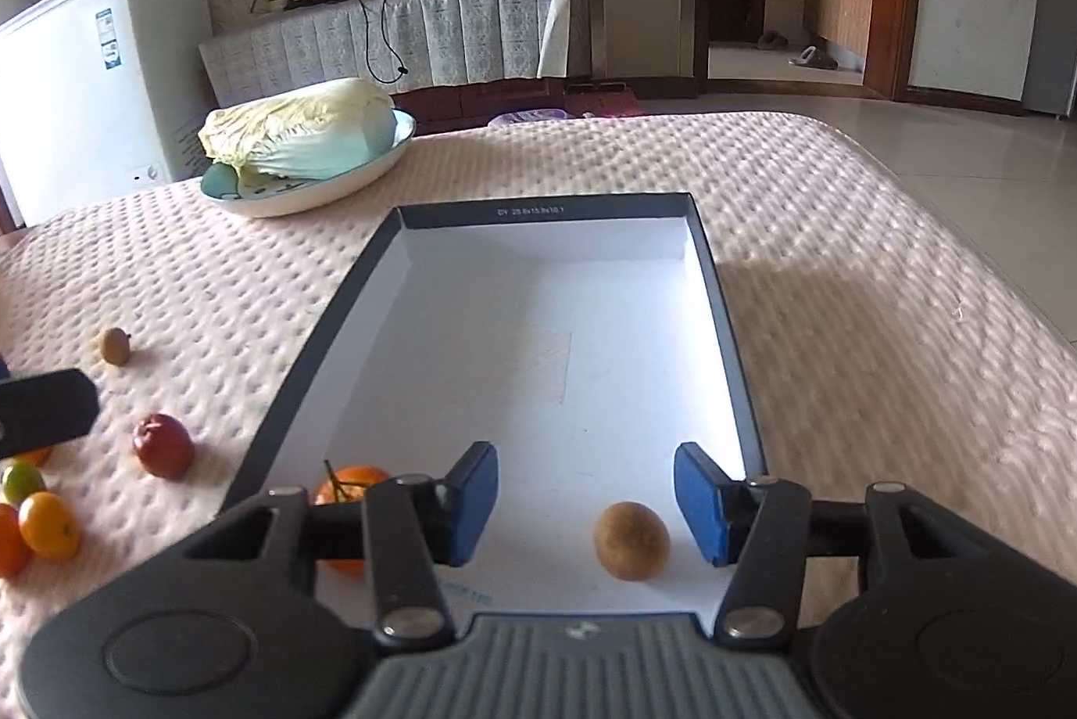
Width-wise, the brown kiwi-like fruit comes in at 23 mm.
